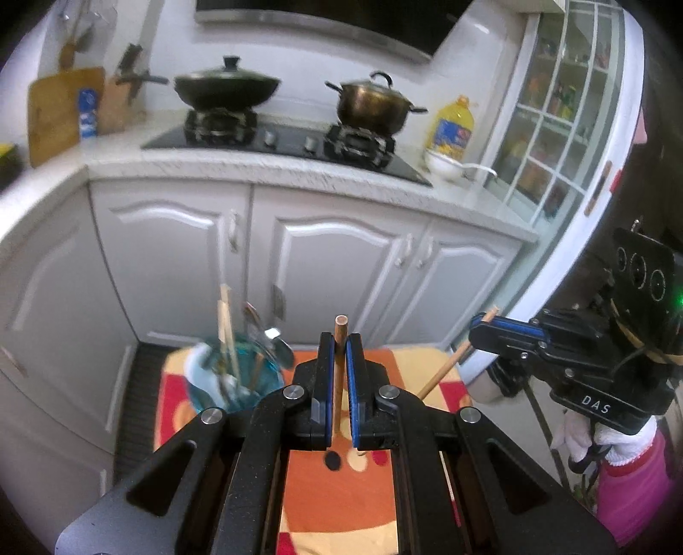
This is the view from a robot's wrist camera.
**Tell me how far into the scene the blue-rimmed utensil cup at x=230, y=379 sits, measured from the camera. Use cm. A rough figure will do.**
30 cm

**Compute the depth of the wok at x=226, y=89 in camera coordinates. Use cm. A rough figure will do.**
49 cm

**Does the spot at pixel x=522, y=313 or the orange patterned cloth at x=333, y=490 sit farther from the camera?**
the spot at pixel x=522, y=313

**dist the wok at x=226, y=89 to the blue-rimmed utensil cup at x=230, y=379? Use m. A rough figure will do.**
0.64 m

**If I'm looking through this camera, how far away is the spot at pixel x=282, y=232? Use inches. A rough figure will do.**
24 in

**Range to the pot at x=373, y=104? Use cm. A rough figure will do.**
62 cm

